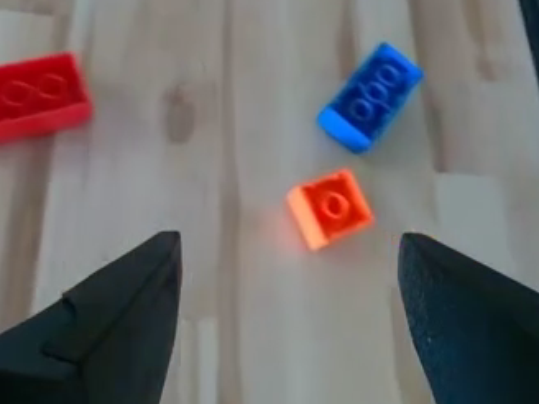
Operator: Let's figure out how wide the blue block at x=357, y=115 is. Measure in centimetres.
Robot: The blue block at x=357, y=115 is roughly 3.4cm across.
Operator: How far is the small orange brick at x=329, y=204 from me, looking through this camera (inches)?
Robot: Measured from the camera, the small orange brick at x=329, y=204 is 11.1in away.
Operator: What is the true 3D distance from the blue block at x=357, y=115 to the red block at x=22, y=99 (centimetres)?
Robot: distance from the blue block at x=357, y=115 to the red block at x=22, y=99 is roughly 17.9cm
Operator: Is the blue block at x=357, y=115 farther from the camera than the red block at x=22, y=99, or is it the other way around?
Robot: As for the blue block at x=357, y=115 and the red block at x=22, y=99, the farther away is the blue block.
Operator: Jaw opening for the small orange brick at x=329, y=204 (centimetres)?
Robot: To fit around the small orange brick at x=329, y=204, the fingers should spread 3.7cm.
